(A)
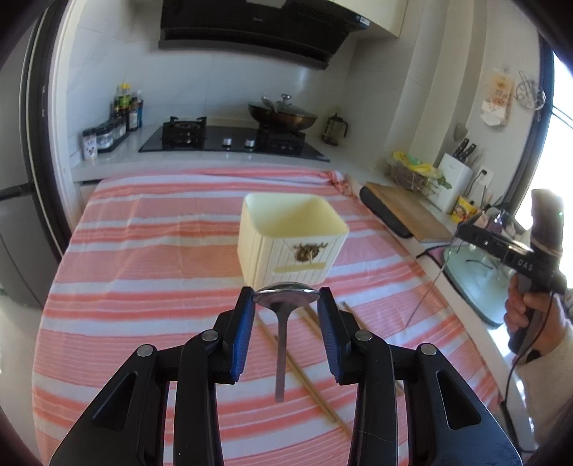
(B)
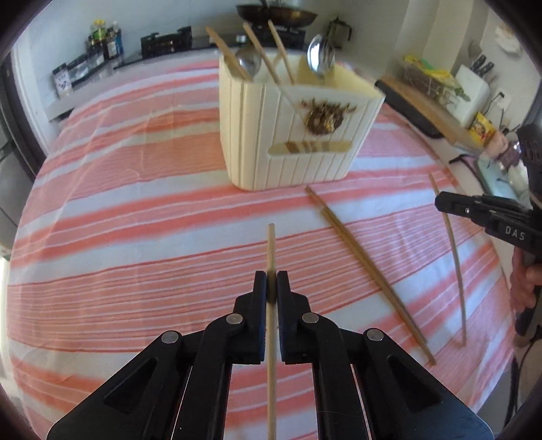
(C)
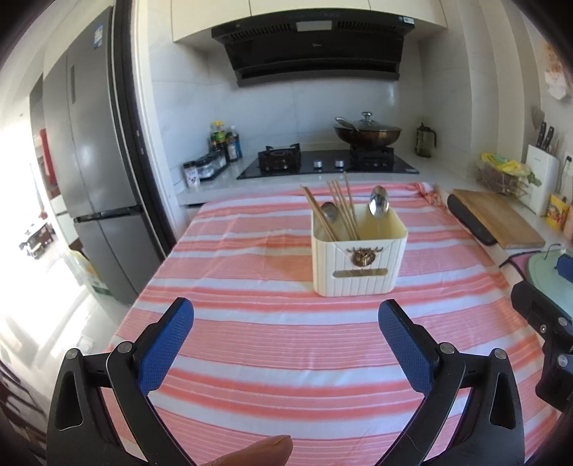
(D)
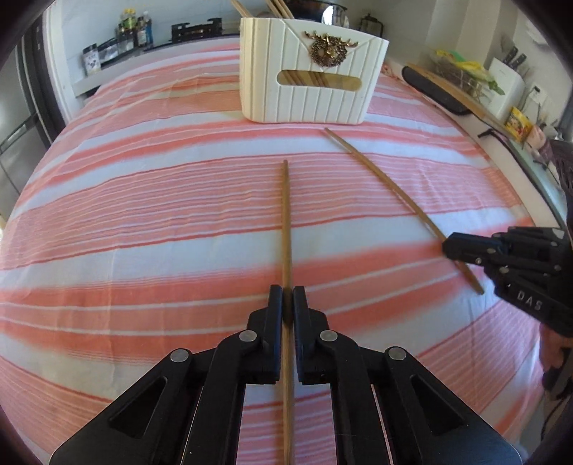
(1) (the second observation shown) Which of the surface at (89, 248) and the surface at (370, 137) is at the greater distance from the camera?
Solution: The surface at (370, 137)
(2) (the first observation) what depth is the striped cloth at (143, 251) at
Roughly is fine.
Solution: 37 centimetres
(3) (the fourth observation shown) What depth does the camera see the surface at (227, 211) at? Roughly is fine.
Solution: 16 centimetres
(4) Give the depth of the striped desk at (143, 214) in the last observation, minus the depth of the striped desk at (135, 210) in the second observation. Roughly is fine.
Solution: -5 centimetres
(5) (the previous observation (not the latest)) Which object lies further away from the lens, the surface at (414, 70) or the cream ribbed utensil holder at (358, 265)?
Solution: The surface at (414, 70)
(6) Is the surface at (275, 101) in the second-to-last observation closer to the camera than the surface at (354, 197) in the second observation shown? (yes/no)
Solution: No
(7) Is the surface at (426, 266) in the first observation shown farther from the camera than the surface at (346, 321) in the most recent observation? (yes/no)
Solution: Yes
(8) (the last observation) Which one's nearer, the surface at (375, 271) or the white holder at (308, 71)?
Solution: The surface at (375, 271)
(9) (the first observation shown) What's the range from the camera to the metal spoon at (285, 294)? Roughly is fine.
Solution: 12 centimetres
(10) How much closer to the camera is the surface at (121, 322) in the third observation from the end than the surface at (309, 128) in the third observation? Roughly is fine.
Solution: 104 centimetres
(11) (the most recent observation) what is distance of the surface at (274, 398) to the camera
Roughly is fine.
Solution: 9 centimetres
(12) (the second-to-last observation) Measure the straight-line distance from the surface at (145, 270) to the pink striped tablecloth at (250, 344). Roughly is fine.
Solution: 103 centimetres
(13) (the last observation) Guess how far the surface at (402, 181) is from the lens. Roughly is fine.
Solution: 20 centimetres
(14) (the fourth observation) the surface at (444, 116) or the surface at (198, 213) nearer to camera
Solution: The surface at (198, 213)
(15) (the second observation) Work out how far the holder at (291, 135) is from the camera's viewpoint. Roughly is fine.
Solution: 18 centimetres
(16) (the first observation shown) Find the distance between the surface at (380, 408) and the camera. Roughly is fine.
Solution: 4 centimetres
